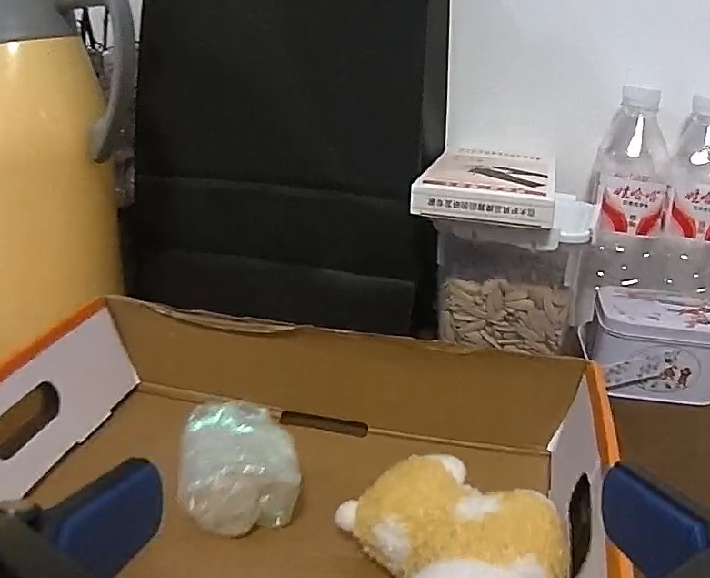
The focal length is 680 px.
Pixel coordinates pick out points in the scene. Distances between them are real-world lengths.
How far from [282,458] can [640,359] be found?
11.43 inches

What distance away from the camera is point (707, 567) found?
6.9 cm

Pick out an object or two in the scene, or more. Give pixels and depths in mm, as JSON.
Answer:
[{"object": "tin", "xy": [656, 359], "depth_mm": 470}, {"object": "open cardboard box", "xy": [75, 369], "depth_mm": 411}, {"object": "yellow-and-white plush toy", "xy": [456, 546], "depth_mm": 264}, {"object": "seed jar", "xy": [502, 287], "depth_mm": 495}]

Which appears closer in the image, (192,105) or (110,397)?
(110,397)

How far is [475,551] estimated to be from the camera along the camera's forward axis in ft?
0.846

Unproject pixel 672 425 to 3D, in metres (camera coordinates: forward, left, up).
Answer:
(0.446, -0.230, -0.099)

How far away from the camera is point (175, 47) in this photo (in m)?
0.530

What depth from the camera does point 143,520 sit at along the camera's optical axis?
4.67 inches

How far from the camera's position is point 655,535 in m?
0.101

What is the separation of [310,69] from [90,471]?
0.328 metres

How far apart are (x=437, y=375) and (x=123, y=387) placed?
0.219 m

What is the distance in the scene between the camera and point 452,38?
0.568m

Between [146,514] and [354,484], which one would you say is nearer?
[146,514]

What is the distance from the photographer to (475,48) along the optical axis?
565 mm

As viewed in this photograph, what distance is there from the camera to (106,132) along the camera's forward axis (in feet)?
1.461

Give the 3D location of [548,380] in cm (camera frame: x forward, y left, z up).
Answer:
(39.4, -11.6, -5.5)

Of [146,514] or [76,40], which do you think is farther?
[76,40]

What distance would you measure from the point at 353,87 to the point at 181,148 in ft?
0.531
